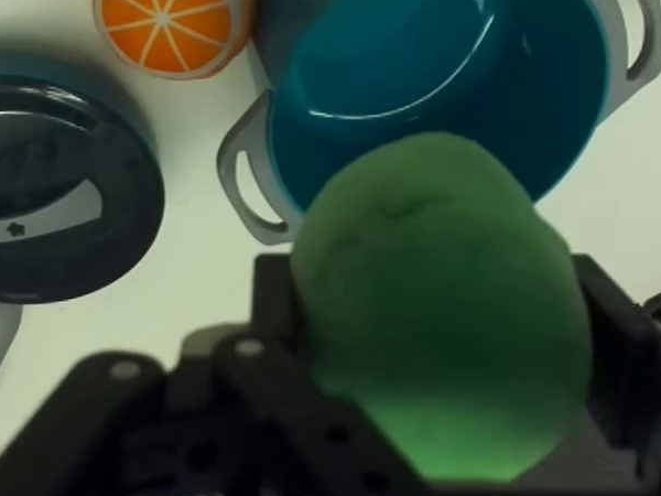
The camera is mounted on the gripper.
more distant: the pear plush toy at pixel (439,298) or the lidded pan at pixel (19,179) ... The lidded pan
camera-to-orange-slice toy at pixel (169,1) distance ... 10.0 inches
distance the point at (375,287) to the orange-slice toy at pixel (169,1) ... 5.9 inches
